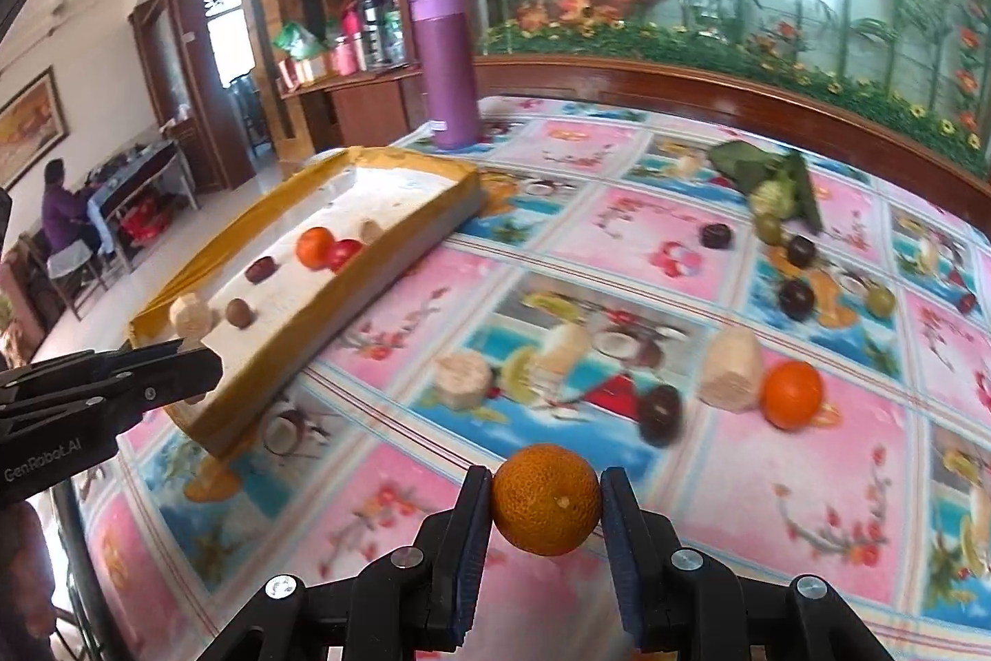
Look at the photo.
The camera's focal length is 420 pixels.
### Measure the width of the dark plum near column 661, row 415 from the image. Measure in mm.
22

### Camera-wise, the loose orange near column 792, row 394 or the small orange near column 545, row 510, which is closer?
small orange

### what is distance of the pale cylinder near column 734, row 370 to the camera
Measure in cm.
18.3

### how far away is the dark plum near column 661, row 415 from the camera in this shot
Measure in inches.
7.2

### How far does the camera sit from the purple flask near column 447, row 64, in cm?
38.6

